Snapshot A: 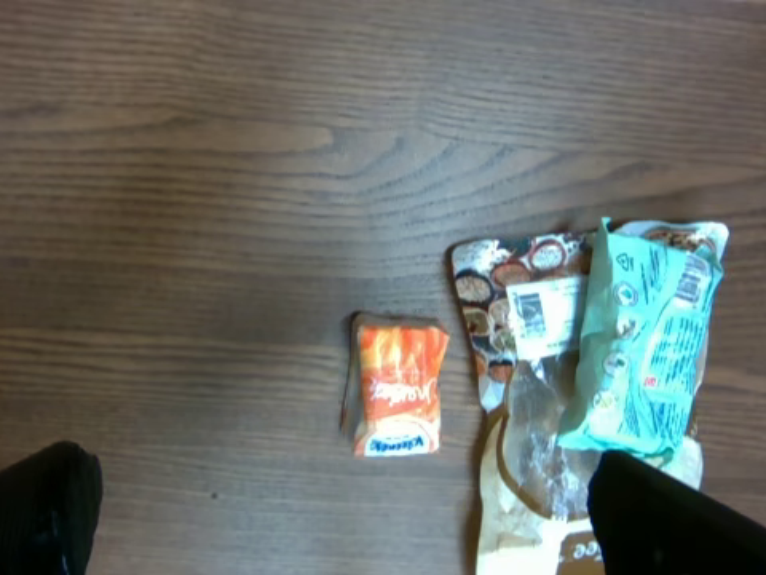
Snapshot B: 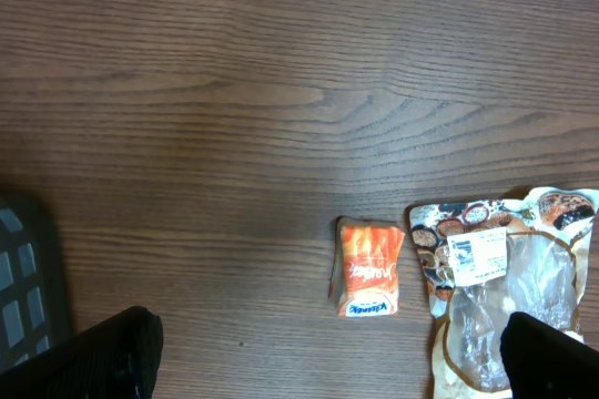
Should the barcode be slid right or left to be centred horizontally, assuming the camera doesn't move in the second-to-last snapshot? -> Left.
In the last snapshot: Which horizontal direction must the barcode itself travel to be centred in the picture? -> Left.
